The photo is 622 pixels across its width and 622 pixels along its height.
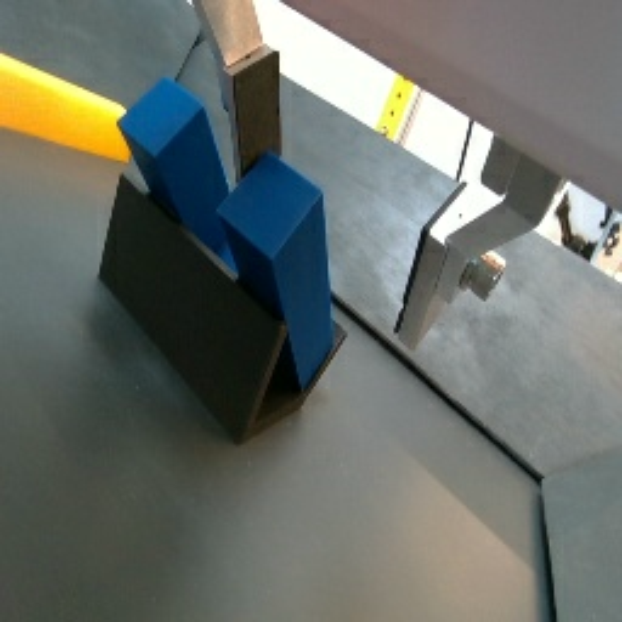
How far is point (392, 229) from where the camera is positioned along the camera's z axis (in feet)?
1.416

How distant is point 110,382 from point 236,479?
6.3cm

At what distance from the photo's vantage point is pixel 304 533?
6.10 inches

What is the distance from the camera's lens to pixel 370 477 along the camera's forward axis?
0.677ft

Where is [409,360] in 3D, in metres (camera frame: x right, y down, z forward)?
(0.102, 0.034, 0.368)

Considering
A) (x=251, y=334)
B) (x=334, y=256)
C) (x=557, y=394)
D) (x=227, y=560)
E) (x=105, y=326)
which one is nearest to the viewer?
(x=227, y=560)

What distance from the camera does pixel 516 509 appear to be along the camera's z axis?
26.3cm

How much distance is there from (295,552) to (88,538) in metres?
0.072

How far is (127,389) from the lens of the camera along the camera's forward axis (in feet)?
0.541

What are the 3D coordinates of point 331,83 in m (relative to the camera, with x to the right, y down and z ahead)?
(0.054, -0.332, 0.729)

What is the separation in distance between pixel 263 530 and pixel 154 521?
4.1cm

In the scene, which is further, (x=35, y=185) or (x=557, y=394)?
(x=557, y=394)

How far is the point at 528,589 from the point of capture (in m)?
0.201

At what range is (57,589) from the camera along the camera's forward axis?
0.326 feet

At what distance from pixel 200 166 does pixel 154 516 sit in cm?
12.2

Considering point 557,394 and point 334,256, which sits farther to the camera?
point 334,256

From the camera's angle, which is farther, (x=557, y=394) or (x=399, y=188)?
(x=399, y=188)

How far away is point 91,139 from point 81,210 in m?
0.132

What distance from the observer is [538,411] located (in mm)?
337

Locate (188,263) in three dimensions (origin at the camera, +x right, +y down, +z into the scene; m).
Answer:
(-0.056, -0.018, 0.183)

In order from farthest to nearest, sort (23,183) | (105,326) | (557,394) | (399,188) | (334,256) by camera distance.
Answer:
1. (399,188)
2. (334,256)
3. (557,394)
4. (23,183)
5. (105,326)

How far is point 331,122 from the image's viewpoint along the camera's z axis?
1.673 feet

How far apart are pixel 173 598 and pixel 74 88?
0.377 metres
